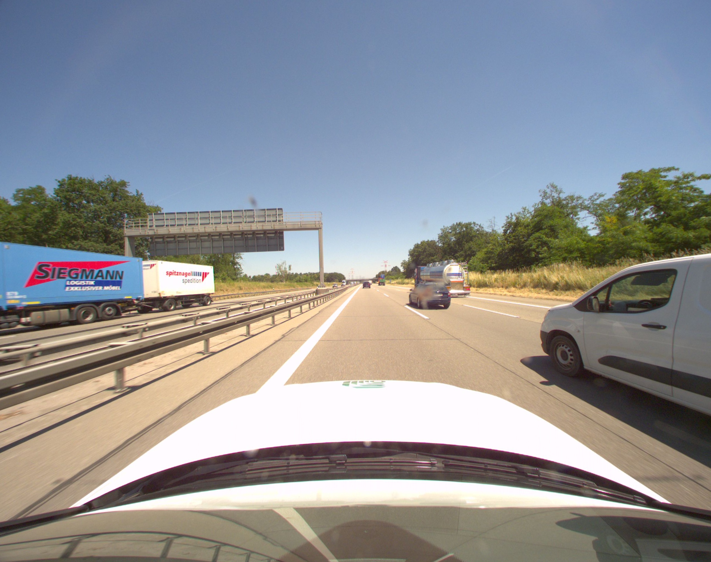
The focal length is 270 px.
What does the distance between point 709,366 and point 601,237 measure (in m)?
36.4

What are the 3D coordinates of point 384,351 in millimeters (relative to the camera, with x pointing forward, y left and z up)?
(5715, -522, -1537)

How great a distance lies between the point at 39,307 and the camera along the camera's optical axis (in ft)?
44.0

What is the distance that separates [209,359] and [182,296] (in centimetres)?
2158

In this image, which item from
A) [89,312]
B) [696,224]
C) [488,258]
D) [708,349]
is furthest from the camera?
[488,258]

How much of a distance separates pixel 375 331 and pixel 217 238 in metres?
26.3

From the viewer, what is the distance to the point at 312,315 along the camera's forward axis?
41.1 feet

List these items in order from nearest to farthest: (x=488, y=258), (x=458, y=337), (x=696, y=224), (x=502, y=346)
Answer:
(x=502, y=346), (x=458, y=337), (x=696, y=224), (x=488, y=258)

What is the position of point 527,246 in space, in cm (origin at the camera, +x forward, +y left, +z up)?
(3801, -2380, 459)

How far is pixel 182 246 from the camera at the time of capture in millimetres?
28383

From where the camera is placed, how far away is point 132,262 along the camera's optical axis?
708 inches

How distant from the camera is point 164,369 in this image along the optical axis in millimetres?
4868

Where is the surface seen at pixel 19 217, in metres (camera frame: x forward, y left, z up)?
(36.08, 46.31, 8.30)

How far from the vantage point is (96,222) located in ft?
105

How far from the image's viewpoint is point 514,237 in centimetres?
4267

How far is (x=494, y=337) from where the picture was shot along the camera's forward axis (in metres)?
7.09

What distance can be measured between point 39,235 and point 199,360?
50827 mm

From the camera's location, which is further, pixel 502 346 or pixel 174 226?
pixel 174 226

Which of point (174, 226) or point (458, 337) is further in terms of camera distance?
point (174, 226)

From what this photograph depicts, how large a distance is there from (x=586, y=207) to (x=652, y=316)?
206 ft

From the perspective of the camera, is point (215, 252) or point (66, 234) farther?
point (66, 234)

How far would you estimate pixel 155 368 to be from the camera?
489cm

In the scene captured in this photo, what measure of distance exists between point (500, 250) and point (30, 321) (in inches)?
2018
